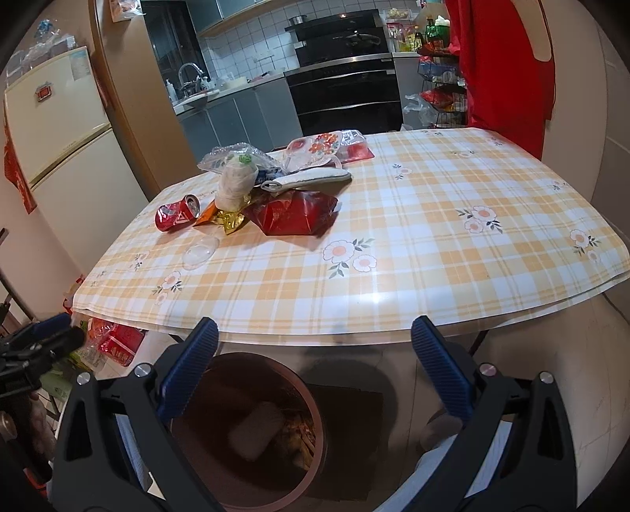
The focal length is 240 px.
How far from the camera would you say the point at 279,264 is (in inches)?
11.87

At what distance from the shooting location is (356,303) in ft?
0.759

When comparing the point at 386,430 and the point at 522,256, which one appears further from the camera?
the point at 386,430

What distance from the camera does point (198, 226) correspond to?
1.463ft

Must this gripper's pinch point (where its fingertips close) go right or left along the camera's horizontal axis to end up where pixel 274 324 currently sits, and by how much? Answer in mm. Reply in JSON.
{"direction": "left", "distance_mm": 43}

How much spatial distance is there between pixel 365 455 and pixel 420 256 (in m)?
0.504

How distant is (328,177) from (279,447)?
0.529 metres

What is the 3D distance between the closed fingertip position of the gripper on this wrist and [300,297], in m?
0.127

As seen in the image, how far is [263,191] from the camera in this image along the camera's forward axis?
0.382 metres

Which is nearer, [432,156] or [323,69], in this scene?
[432,156]

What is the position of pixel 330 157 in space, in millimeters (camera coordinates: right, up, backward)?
(28, 183, -443)

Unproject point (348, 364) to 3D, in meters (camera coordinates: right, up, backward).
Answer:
(0.097, -0.330, -0.659)

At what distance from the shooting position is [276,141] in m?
2.105

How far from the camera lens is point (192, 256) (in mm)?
368

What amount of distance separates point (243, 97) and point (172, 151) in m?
0.996

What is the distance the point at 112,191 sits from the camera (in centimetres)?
73.8

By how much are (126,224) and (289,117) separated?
164.6 centimetres

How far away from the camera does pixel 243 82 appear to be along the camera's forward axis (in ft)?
5.867

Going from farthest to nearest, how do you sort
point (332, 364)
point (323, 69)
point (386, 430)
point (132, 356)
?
point (323, 69), point (132, 356), point (332, 364), point (386, 430)

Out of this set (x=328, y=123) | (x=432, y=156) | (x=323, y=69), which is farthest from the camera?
(x=328, y=123)

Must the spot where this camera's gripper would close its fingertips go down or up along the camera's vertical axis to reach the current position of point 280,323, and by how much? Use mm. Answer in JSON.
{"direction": "down", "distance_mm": 35}

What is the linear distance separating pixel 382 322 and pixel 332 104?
6.674 ft

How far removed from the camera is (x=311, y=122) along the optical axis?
1.926 m

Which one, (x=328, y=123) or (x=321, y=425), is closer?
(x=321, y=425)

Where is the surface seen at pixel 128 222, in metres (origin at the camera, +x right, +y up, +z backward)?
(-0.830, 0.133, -0.832)

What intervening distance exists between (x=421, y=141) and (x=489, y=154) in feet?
0.569

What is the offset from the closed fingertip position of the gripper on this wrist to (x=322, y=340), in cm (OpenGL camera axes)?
(0.5, -4.5, -8.7)
